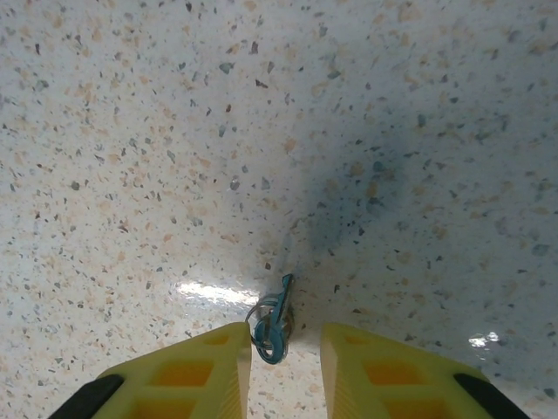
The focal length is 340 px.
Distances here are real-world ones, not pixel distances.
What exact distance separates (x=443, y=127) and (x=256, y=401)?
10.5 cm

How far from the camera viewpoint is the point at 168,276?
0.118 meters

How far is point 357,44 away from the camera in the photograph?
9.0 centimetres

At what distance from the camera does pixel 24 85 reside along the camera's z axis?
122 millimetres

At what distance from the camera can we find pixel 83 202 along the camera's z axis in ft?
0.404

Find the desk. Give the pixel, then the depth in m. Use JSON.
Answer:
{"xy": [174, 131], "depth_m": 0.108}

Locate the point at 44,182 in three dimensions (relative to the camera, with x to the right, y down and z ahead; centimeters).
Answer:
(-8.9, -1.2, 12.7)

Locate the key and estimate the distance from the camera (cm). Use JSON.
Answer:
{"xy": [268, 330], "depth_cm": 10.5}

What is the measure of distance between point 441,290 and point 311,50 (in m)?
0.075

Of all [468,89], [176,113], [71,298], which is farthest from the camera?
[71,298]

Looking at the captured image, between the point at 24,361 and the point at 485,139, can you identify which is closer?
the point at 485,139

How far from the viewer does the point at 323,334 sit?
3.43 inches

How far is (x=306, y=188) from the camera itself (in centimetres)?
10.0

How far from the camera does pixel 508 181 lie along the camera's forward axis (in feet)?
0.280

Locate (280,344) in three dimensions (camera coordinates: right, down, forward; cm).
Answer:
(0.0, 4.0, 10.3)

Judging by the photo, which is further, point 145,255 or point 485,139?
point 145,255

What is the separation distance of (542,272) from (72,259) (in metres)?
0.153

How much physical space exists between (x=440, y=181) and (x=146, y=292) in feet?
0.339

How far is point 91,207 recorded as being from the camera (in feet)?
0.402
